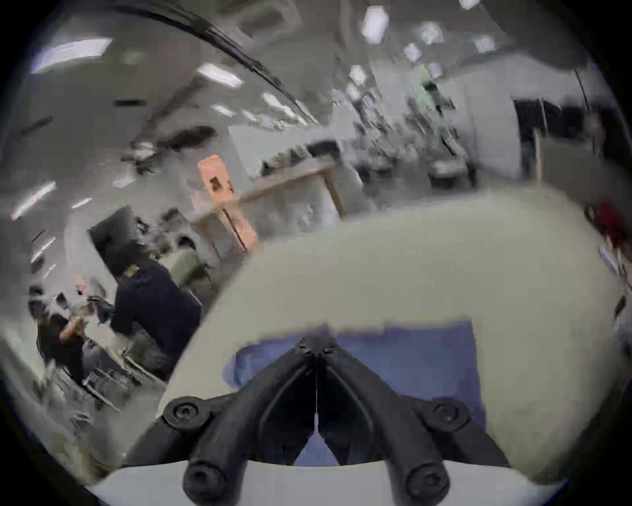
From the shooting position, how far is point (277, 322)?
48.0cm

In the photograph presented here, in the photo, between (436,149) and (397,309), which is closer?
(397,309)

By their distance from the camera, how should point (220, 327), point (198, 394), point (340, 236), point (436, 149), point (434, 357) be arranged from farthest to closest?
point (436, 149) > point (340, 236) > point (220, 327) > point (198, 394) > point (434, 357)

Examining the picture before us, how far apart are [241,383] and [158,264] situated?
101.7 centimetres

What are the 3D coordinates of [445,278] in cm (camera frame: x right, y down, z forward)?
(31.6, 6.1, 38.6)

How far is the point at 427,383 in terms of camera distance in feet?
0.767

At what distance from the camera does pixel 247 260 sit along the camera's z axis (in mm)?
852

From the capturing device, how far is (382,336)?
0.347 m

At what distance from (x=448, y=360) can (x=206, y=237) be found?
97.38 inches

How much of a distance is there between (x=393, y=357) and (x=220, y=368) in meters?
0.441

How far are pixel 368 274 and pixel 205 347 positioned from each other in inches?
21.98

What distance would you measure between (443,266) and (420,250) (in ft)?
0.306

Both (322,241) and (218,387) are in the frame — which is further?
(322,241)

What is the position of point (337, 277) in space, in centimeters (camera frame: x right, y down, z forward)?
(6.3, 7.0, 53.8)

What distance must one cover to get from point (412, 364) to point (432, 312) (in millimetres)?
124

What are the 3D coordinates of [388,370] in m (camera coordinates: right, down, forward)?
(0.134, 0.216, 0.284)

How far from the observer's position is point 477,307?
0.291m

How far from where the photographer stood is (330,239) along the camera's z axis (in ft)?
2.366

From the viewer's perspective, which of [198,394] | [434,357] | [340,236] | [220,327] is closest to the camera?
[434,357]

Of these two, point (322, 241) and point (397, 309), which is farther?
point (322, 241)

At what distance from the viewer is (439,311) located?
0.330m

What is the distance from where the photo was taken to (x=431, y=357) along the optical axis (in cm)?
26.7

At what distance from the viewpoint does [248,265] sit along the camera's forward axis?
80.5cm
